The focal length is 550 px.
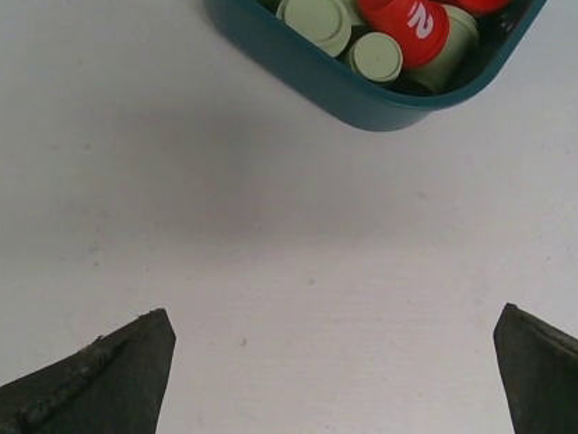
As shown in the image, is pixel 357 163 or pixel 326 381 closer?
pixel 326 381

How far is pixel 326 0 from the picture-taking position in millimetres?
261

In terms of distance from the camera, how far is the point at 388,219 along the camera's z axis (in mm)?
290

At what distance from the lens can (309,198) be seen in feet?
0.938

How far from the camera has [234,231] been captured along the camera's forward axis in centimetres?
27.6

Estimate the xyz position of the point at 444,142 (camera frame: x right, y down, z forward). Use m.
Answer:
(0.086, -0.041, 0.304)

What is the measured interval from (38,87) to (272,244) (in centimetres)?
14.0

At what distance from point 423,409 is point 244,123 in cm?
17.3

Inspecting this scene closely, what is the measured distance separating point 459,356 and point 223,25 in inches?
8.19

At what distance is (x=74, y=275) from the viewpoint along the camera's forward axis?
0.855ft

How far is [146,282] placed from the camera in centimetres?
26.5

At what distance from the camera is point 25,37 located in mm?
281

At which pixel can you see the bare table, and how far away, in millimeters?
(269,214), 281 millimeters

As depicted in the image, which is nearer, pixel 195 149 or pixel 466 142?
pixel 195 149

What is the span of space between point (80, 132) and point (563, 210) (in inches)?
10.38

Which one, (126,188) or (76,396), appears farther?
(126,188)

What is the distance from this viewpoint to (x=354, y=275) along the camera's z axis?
281mm

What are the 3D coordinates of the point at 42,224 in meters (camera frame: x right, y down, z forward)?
(-0.118, 0.004, 0.263)
